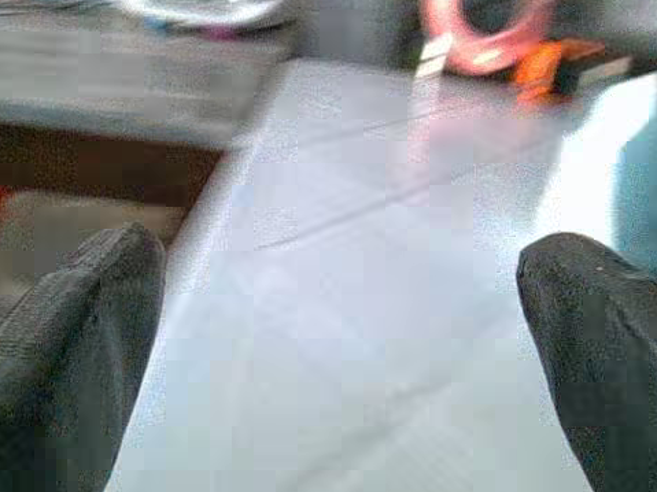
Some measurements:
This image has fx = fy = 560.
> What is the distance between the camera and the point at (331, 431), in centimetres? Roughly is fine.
roughly 18 centimetres
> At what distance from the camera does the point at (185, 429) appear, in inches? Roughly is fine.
roughly 7 inches
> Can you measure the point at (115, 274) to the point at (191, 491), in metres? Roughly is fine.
roughly 0.10 metres
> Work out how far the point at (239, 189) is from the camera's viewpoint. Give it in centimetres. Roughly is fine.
roughly 35 centimetres
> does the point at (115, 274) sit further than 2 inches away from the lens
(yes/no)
yes
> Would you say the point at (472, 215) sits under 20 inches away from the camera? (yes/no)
yes
